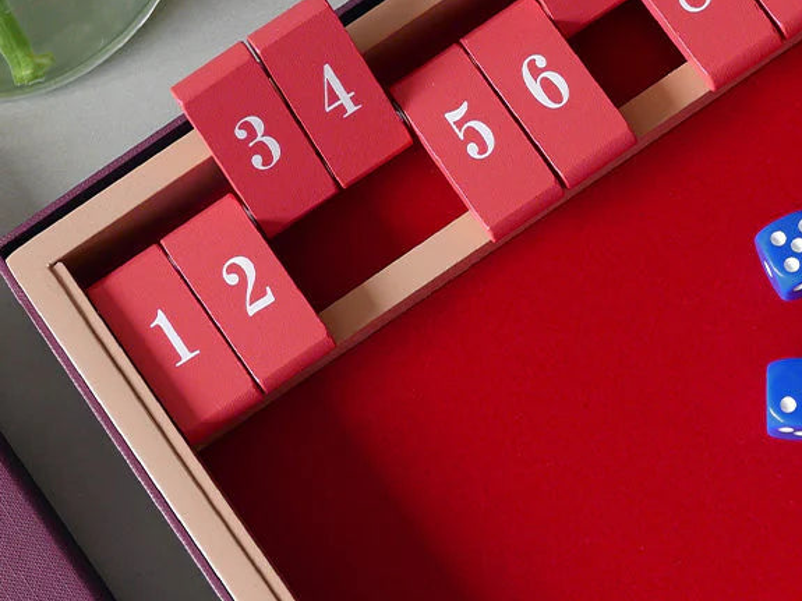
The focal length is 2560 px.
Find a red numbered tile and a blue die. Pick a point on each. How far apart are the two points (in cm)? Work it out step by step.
Red numbered tile: pixel (175, 345), depth ≈ 51.6 cm
Blue die: pixel (798, 255), depth ≈ 52.1 cm
Offset across the image ≈ 12.7 cm
Depth offset = 52.1 − 51.6 = 0.5 cm
Total distance = √(offset across the image² + depth offset²) = √(12.7² + 0.5²) = 12.7 cm
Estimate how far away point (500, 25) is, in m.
0.528
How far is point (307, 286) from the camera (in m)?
0.533
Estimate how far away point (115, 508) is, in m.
0.546
